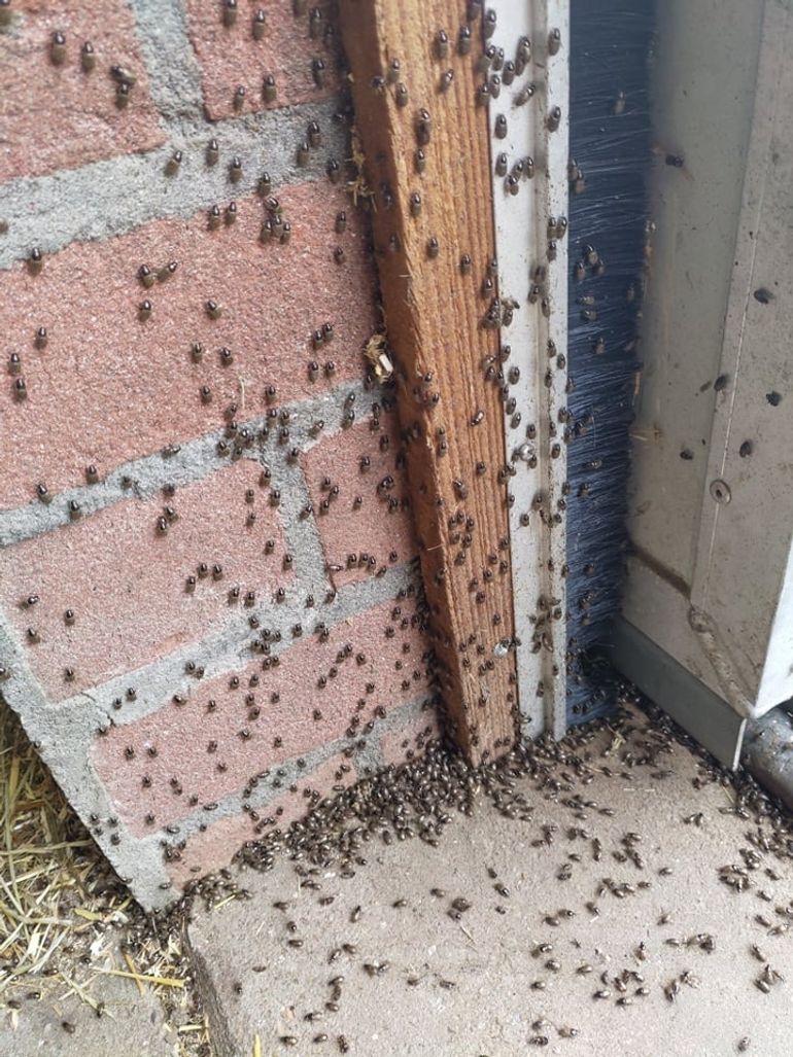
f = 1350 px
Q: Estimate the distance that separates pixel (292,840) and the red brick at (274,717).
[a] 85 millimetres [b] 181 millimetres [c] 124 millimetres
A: [a] 85 millimetres
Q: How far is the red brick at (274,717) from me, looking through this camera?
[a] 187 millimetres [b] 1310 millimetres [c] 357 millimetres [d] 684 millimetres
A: [d] 684 millimetres
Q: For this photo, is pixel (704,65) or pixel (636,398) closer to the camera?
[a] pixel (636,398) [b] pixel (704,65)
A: [b] pixel (704,65)
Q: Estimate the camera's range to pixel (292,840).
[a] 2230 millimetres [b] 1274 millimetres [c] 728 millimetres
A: [c] 728 millimetres
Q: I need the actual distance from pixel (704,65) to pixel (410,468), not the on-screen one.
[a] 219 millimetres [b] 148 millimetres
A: [a] 219 millimetres
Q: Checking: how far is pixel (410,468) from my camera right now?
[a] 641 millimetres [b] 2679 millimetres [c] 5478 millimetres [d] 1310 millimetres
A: [a] 641 millimetres
